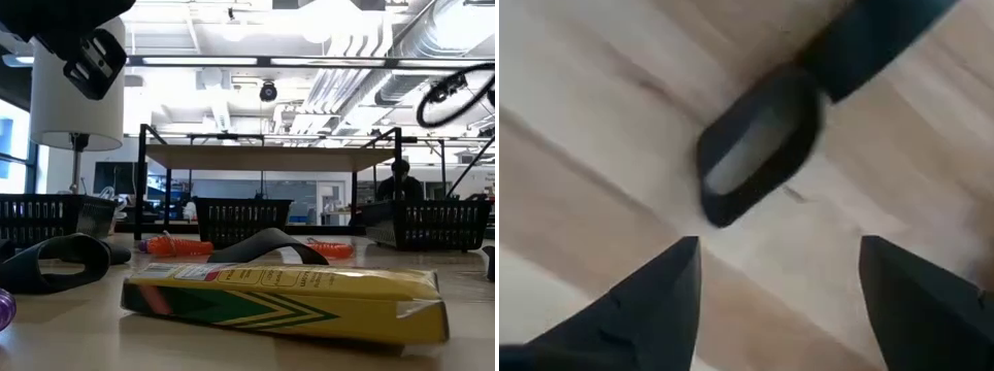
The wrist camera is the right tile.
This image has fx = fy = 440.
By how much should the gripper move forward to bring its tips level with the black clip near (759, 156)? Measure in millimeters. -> 41 mm
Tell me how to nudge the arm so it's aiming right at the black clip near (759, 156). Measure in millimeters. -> left 7 mm, up 11 mm
